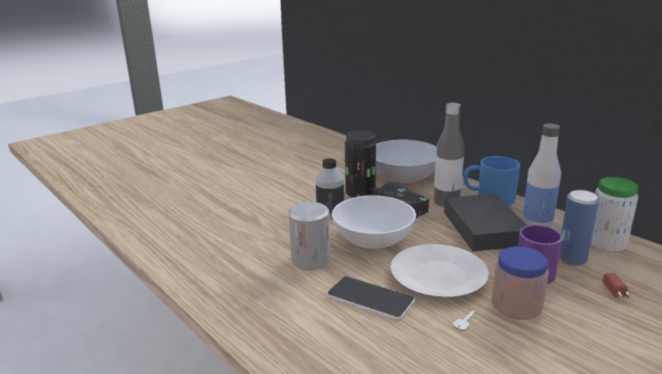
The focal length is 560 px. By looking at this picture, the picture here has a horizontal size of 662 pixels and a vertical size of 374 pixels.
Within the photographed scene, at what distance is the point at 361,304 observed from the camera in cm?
93.9

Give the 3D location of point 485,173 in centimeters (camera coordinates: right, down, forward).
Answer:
(34.5, -3.1, 126.5)

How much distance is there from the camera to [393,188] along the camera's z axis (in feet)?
4.239

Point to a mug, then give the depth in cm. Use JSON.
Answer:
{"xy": [496, 178], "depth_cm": 124.9}

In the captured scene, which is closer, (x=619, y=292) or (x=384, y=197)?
(x=619, y=292)

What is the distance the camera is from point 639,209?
1.394m

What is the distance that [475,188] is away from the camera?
4.306ft

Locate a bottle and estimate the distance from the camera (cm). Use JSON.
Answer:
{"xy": [543, 181], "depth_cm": 108.4}

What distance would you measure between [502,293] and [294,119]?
1.152m

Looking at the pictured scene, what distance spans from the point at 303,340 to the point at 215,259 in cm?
30.6

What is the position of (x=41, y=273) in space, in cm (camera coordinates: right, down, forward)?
(-114.2, 34.4, 223.0)

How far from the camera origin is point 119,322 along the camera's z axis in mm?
1940

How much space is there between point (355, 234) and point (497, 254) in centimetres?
27.9

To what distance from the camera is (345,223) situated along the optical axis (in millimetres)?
1172

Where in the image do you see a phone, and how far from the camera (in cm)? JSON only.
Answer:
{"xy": [371, 298], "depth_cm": 95.5}

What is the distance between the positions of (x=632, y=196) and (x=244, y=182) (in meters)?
0.867

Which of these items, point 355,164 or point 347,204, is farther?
point 355,164

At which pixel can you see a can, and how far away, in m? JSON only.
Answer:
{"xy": [309, 235], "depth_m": 1.017}

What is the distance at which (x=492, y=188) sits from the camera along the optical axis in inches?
49.75

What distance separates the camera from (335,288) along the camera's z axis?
3.222 feet

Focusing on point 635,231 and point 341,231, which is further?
point 635,231
